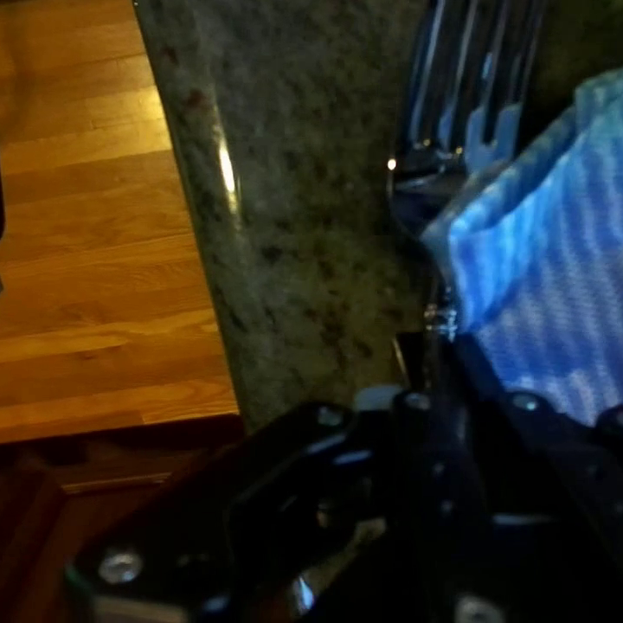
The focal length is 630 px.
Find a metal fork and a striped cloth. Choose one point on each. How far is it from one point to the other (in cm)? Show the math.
Metal fork: pixel (475, 40), depth: about 15.5 cm
Striped cloth: pixel (544, 249), depth: about 16.2 cm
Offset in the image plane: about 5.4 cm
Depth offset = 16.2 - 15.5 = 0.7 cm
Straight-line distance = sqrt(offset in the image plane^2 + depth offset^2) = sqrt(5.4^2 + 0.7^2) = 5.4 cm
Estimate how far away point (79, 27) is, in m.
1.02
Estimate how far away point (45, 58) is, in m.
1.04
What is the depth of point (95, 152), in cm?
111.5
